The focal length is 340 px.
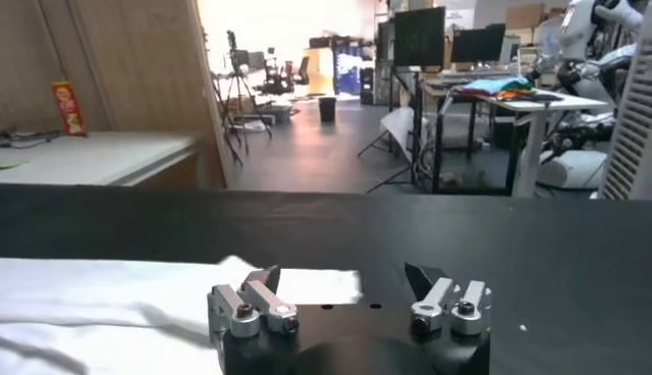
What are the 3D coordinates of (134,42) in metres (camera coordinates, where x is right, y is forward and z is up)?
(-0.799, 1.375, 0.623)

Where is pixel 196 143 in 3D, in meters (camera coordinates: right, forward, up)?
(-0.491, 1.245, 0.185)

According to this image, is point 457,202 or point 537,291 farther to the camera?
point 457,202

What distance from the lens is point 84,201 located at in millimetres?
698

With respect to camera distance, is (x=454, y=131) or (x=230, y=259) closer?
(x=230, y=259)

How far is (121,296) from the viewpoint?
0.405 meters

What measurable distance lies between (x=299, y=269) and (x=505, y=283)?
0.253 meters

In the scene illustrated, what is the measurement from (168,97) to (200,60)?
0.451 meters

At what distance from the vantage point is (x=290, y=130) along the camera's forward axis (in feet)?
15.816

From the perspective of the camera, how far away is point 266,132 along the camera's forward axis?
4734 mm

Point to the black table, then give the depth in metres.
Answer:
(531,255), 0.437 metres

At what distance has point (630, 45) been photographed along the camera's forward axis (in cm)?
200.3

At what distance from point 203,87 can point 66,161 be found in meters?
0.474

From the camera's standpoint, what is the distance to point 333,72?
632.7 centimetres

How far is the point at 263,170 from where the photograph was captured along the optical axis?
3.288m

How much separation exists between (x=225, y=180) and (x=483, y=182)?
2.165 meters

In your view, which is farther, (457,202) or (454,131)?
(454,131)

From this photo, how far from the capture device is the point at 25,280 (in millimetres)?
448
